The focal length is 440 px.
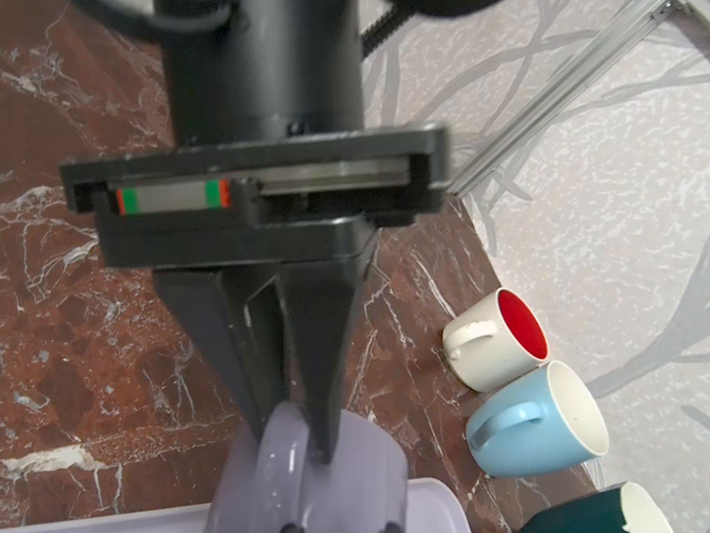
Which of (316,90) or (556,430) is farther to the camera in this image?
(556,430)

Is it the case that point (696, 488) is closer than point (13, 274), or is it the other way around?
point (13, 274)

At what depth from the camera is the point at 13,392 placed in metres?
0.214

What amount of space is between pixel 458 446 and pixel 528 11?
54.2cm

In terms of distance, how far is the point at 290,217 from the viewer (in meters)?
0.110

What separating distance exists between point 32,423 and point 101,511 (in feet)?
0.179

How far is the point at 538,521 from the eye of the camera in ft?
1.243

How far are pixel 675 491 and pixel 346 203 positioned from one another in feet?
2.064

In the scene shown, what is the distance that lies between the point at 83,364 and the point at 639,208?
2.219 feet

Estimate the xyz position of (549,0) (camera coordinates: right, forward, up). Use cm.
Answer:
(25.8, 61.7, 33.1)

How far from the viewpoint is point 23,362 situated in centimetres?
22.4

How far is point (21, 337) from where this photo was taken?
230mm

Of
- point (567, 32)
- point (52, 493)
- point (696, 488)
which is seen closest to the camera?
point (52, 493)

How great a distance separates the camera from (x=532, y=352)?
1.573 ft

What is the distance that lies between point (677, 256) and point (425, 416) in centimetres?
41.0

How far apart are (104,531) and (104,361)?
0.088 m

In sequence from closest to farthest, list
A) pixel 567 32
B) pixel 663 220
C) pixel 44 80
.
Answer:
pixel 44 80, pixel 663 220, pixel 567 32

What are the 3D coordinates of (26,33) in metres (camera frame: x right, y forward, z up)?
(-0.264, 0.350, 0.174)

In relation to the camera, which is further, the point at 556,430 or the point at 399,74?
the point at 399,74

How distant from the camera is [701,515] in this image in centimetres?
50.9

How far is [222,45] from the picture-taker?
10.5 centimetres

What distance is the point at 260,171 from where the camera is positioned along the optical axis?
4.27 inches

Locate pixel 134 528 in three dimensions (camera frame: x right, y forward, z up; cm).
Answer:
(-11.2, 21.1, -12.5)
